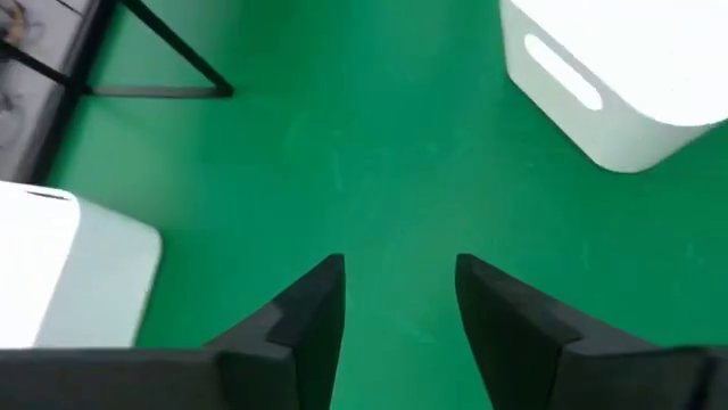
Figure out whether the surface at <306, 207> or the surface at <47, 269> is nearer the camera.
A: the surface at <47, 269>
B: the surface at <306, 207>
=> B
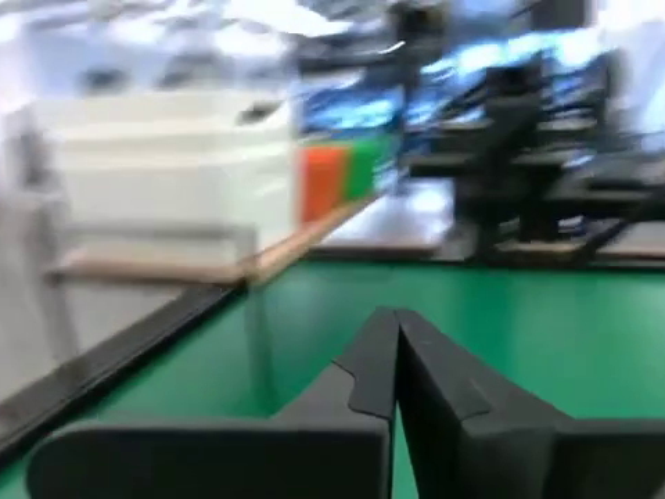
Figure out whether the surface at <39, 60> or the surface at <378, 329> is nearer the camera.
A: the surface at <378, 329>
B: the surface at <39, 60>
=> A
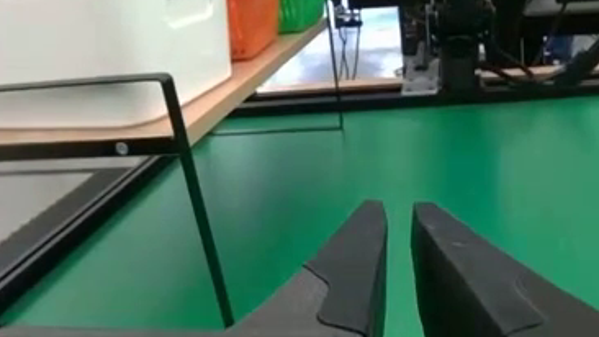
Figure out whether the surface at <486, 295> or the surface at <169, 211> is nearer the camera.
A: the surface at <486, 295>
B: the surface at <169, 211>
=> A
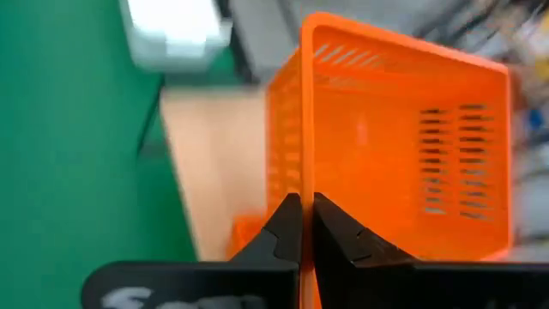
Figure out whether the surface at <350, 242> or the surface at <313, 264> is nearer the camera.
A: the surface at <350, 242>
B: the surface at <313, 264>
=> A
